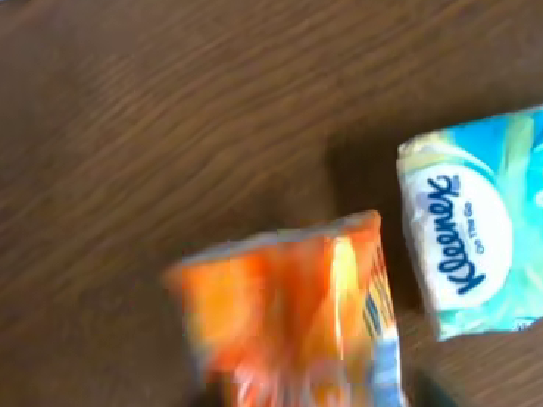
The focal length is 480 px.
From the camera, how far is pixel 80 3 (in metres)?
0.20

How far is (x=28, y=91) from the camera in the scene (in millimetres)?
202

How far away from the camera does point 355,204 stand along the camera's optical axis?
15.7 centimetres

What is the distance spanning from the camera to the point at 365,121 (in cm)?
15.9

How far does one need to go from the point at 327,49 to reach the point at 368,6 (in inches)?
0.78

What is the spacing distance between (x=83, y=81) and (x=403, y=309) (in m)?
0.15

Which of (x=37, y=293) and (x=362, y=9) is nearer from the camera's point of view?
(x=362, y=9)

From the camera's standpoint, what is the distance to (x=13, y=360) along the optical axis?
0.629 ft

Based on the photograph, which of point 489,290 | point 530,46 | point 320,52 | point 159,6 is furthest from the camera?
point 159,6

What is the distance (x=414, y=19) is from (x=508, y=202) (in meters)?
0.07

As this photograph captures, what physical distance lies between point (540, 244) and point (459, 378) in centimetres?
5.3

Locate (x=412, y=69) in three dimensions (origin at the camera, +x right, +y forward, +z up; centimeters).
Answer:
(4.7, 15.6, 4.4)

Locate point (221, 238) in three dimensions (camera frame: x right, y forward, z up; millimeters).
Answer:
(-17, 170, -13)

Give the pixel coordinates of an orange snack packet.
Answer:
(300,357)

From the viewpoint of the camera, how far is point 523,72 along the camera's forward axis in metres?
0.14

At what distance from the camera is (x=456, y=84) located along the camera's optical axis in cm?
15.1

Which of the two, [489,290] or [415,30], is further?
[415,30]

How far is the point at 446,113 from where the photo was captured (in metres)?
0.15
